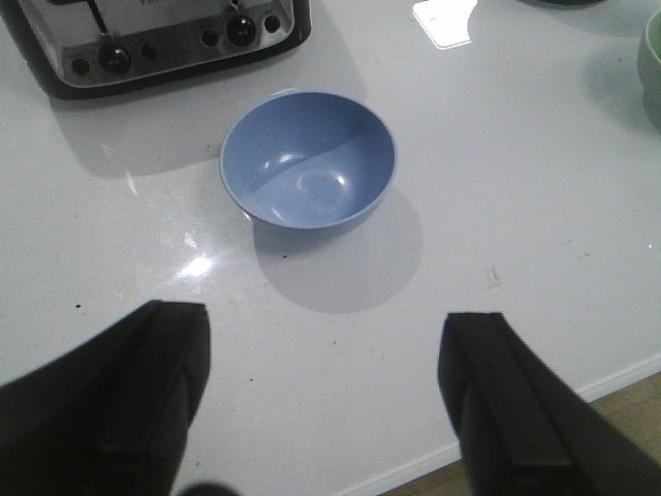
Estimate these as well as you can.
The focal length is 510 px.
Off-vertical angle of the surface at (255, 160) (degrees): 25
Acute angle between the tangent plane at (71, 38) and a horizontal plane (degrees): 88
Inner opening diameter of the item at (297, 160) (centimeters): 13
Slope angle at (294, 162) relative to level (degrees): 27
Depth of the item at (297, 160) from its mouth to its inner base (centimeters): 5
